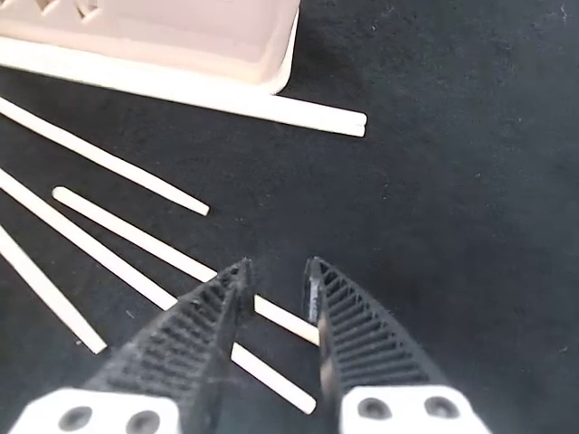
is the surface at column 544, row 250 more distant from the lens than the surface at column 288, row 379
Answer yes or no.
Answer: Yes
Taking depth into account, what's the distance between the surface at column 555, row 99 and the surface at column 389, row 253 in metres? Roughly is fine. Leave out the unit.
Answer: 0.13
Estimate how far from the lens the surface at column 564, row 368 is. In metres, please. Roughly is fine. Leave out the unit.
Answer: 0.18
Could you tell me how far apart the surface at column 288, row 379 and the surface at column 273, row 162 really are in metres? Roughly is fine. Leave out the unit.
Answer: 0.09
